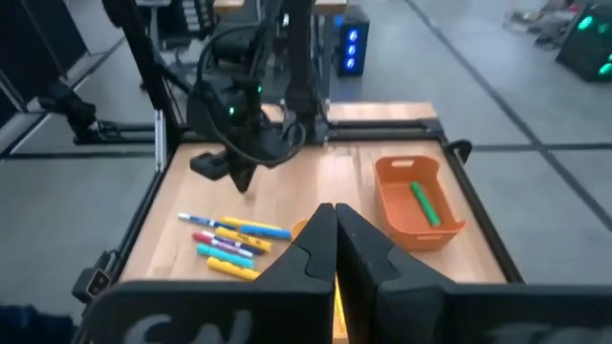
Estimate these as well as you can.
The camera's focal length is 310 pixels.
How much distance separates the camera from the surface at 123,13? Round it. 0.6 metres
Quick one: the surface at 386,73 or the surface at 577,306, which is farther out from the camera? the surface at 386,73
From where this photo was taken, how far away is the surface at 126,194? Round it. 1.8 metres
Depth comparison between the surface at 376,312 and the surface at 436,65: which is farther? the surface at 436,65
